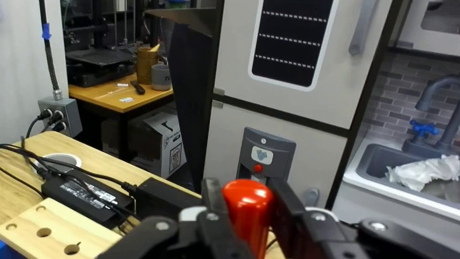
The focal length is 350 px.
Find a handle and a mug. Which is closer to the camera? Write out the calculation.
Handle: pixel (360, 29), depth ≈ 52.1 cm
Mug: pixel (160, 69), depth ≈ 137.6 cm
Depths: 52.1 < 137.6
Closer: handle
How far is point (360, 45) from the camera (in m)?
0.530
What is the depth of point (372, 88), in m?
0.554
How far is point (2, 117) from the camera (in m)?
1.145
